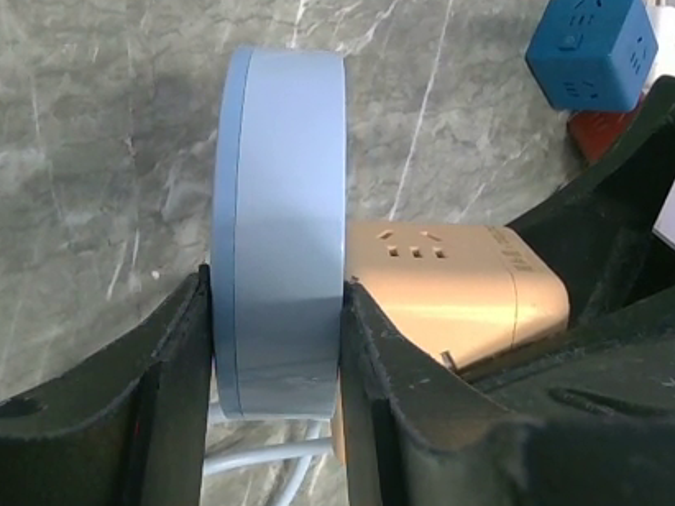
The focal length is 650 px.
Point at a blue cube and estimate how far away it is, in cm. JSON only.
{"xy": [593, 46], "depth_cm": 40.8}
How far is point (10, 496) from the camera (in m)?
0.05
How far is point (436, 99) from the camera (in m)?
0.38
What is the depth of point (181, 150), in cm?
27.2
